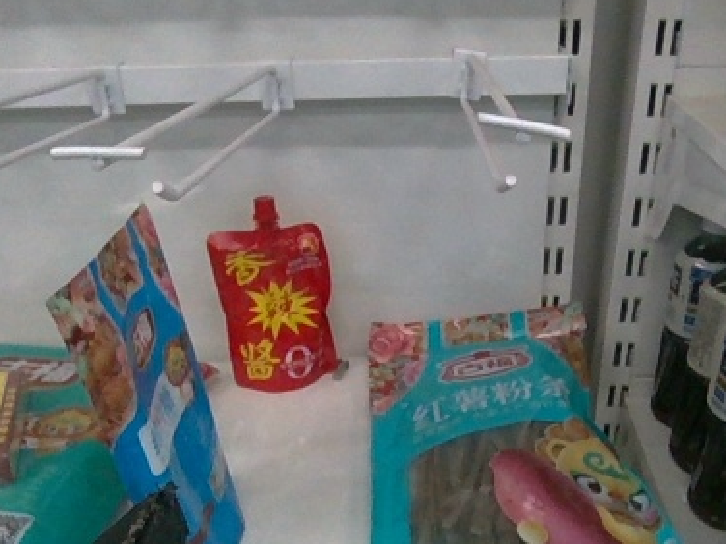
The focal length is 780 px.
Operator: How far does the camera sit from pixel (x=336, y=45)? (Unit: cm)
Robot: 64.0 centimeters
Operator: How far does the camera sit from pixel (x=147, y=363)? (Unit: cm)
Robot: 45.9 centimeters
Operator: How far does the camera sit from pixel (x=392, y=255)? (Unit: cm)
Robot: 72.3 centimeters
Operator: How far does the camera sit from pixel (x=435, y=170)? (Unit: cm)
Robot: 69.0 centimeters
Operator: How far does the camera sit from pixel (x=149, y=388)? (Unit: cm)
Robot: 45.3 centimeters
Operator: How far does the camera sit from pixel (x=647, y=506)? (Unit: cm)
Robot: 49.7 centimeters
